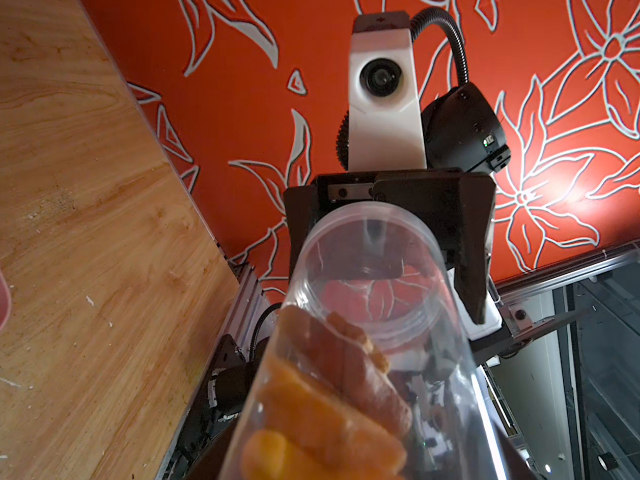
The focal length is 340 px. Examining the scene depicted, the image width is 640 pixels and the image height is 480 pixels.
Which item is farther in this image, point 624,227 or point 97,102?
point 624,227

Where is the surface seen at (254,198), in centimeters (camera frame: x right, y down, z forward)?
(-13.6, -8.6, 75.7)

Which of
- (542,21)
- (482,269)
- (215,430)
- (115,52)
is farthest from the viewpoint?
(115,52)

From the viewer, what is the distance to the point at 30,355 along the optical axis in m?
0.328

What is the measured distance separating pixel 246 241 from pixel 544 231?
0.692 metres

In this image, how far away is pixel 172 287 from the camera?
0.537 meters

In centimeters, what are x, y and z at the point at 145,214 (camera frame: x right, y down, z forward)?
(-25.3, -3.6, 53.2)

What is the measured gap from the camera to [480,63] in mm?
612

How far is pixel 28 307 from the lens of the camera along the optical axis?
0.339 metres

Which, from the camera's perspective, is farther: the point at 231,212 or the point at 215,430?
the point at 231,212

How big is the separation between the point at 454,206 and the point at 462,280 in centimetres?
4.3

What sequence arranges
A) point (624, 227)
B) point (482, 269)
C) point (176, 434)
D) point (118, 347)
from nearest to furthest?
point (482, 269) < point (118, 347) < point (176, 434) < point (624, 227)

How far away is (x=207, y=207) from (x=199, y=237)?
0.140 meters

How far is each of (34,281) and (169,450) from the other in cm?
23.3

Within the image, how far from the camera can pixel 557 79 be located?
61.2cm

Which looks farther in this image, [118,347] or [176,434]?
[176,434]

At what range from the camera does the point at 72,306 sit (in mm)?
379

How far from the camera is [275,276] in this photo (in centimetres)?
83.9

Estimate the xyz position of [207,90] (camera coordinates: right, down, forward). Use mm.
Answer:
(-209, -265, 671)

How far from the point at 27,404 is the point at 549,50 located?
0.861m

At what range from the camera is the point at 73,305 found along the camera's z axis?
0.381 m

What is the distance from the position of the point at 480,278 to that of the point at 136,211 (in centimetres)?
48.7

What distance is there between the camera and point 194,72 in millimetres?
659
